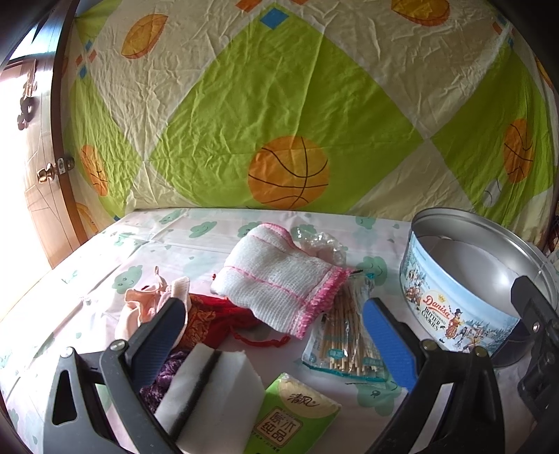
distance camera to the surface at (328, 228) (mm): 366
distance camera to the surface at (141, 193) (mm): 455
distance camera to the surface at (201, 379) (mm): 73
distance camera to the surface at (277, 59) (mm): 252
distance camera to the surface at (413, 329) (mm): 170
distance camera to the surface at (172, 316) (mm): 90
the surface at (390, 115) range from camera (mm): 264
